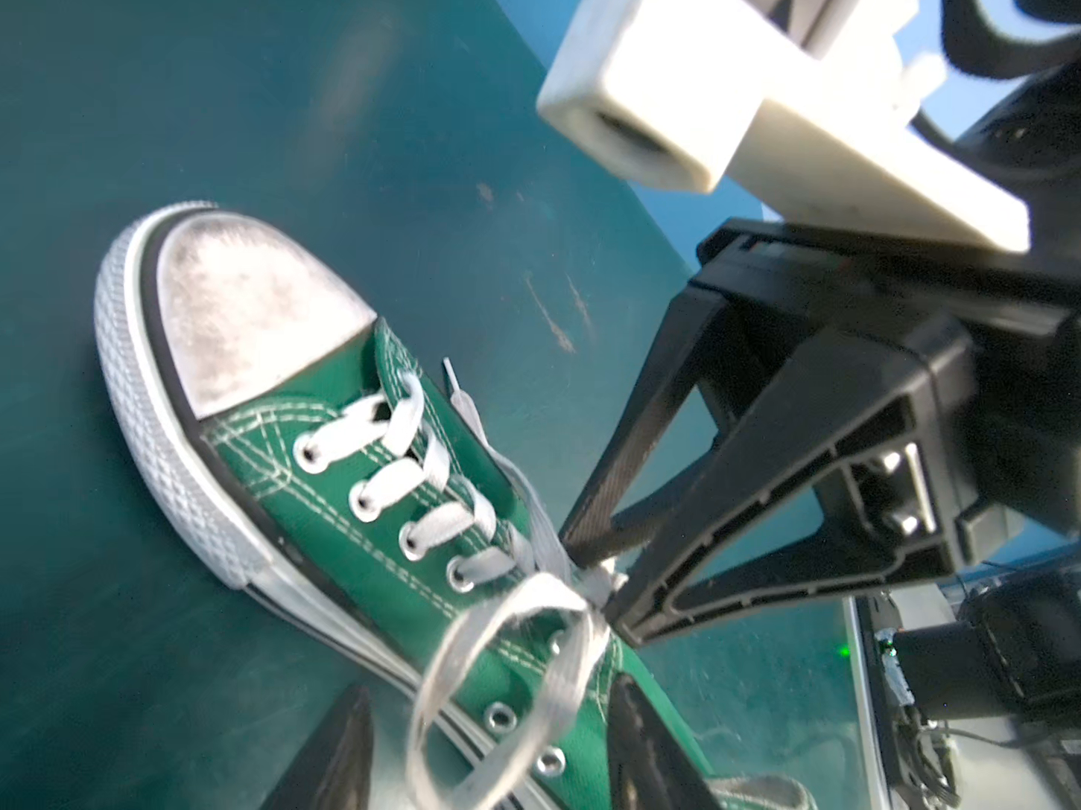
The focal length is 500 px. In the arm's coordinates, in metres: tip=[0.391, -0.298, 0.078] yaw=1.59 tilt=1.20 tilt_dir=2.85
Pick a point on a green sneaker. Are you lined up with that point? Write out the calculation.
Green sneaker: at (332, 482)
Where the gripper would land if lowered straight down: (427, 700)
Offset right in the picture ≈ -0.025 m
Offset up in the picture ≈ 0.042 m
Picture right, in the arm's axes = (cos(yaw), sin(yaw)) = (cos(1.59), sin(1.59)) = (-0.019, 1.000)
Picture up, in the arm's axes = (-sin(yaw), cos(yaw)) = (-1.000, -0.019)
Move = offset right × picture right + offset up × picture up = -0.025 × (-0.019, 1.000) + 0.042 × (-1.000, -0.019) = (-0.042, -0.026) m
Target = tip + move = (0.391, -0.298) + (-0.042, -0.026) = (0.349, -0.324) m
Distance to move = √((-0.042)² + (-0.026)²) = 0.049 m
Lined up (within 0.02 m)? 0.049 ≥ 0.02, so no
